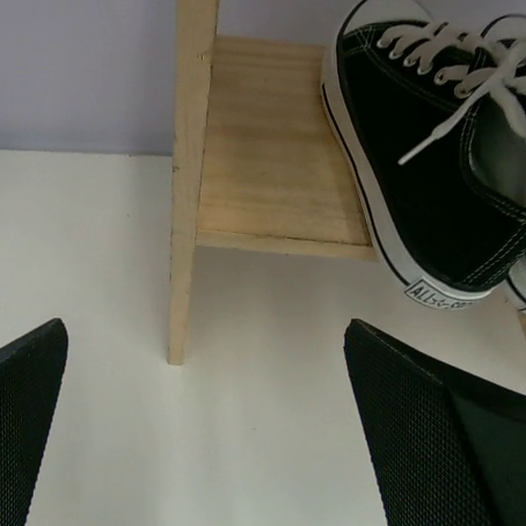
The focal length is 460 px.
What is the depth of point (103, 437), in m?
0.398
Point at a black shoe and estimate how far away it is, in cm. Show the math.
Pixel: (422, 162)
Endpoints: (355, 175), (506, 120)
Apparent size = √((506 − 355)² + (175 − 120)²) = 161 px
Physical size ≈ 8.2 cm
Distance from the camera = focal length × physical size / apparent size = 460 × 8.2 / 161 = 23.4 cm
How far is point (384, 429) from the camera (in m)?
0.120
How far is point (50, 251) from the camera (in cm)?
49.6
